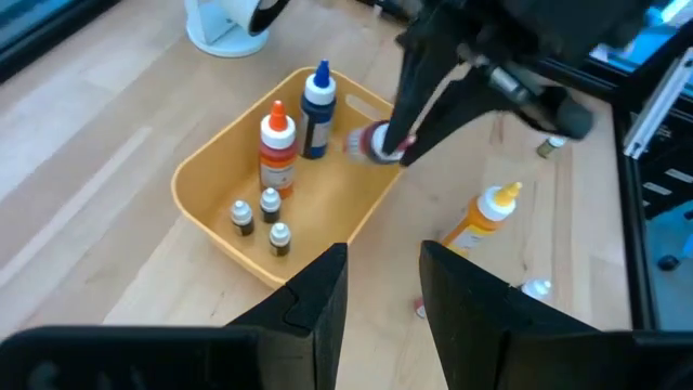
Going to the blue-capped bottle at (x=318, y=101) after the yellow bottle at (x=492, y=206), would the gripper head right or left?
Left.
Which way would you flick the yellow bottle at (x=492, y=206), left or right from the camera's view, to shrink its gap to the orange-capped bottle at (x=277, y=126)?
Left.
If the photo were rotated 90 degrees clockwise, which would be further left: the orange-capped bottle at (x=277, y=126) or the yellow bottle at (x=492, y=206)?
The yellow bottle.
Suppose the wrist-camera picture is spun 180 degrees. Of the yellow bottle at (x=492, y=206) or the blue-capped bottle at (x=318, y=101), which ends up closer to the image's top?
The yellow bottle.
